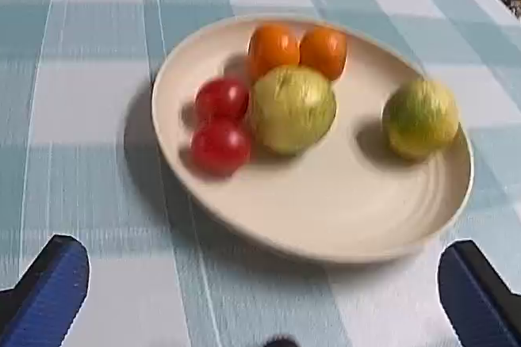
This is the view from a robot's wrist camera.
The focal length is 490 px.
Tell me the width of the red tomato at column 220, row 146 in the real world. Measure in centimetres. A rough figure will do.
Looks like 3 cm.

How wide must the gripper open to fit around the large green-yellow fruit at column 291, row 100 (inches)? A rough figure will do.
Close to 2 in.

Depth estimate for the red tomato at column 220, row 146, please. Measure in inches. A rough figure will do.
About 11 in.

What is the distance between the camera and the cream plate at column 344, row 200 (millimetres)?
Somewhere near 305 mm.

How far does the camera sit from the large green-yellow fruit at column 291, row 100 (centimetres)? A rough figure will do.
The large green-yellow fruit at column 291, row 100 sits about 30 cm away.

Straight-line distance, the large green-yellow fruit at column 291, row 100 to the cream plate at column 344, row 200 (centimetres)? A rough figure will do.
Looks like 7 cm.

